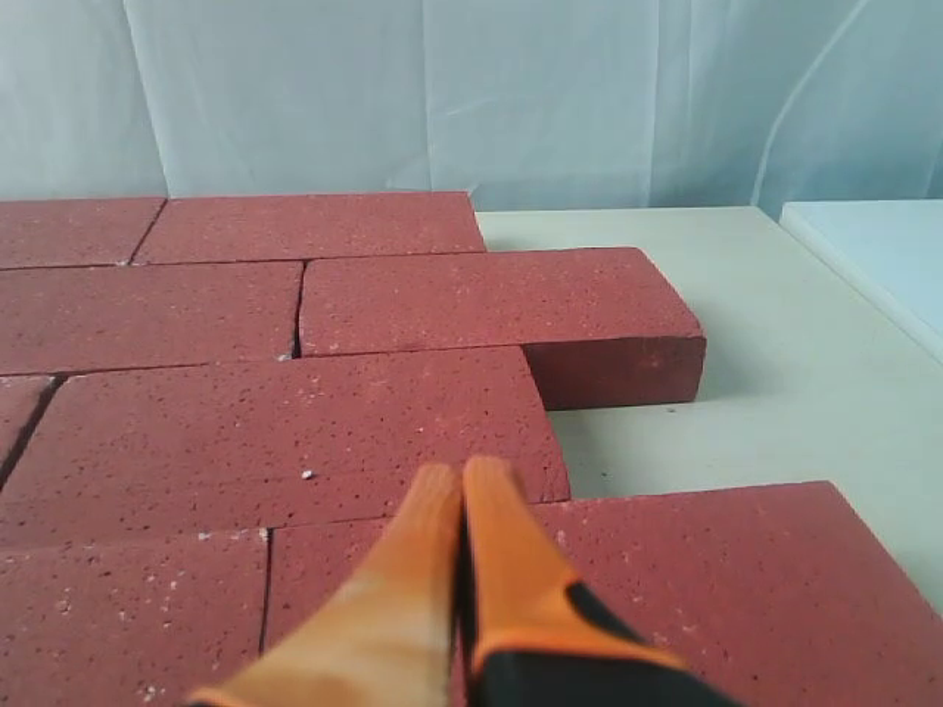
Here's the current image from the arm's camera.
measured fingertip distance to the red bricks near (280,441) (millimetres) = 231
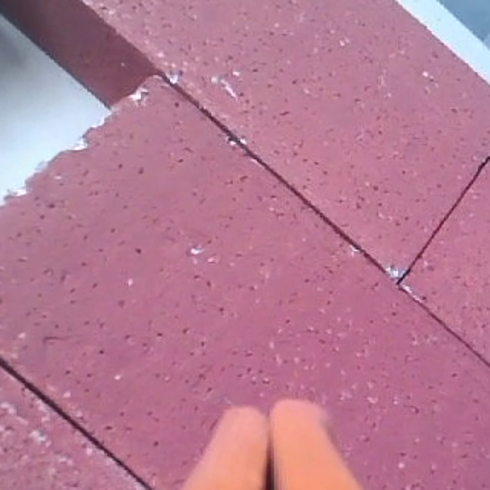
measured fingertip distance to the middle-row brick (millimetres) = 150
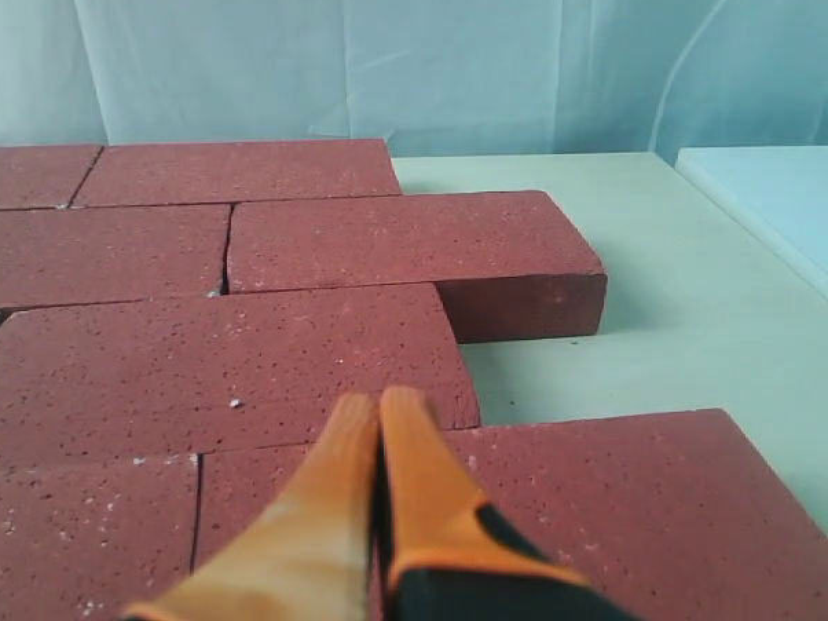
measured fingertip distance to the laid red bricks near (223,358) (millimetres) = 238
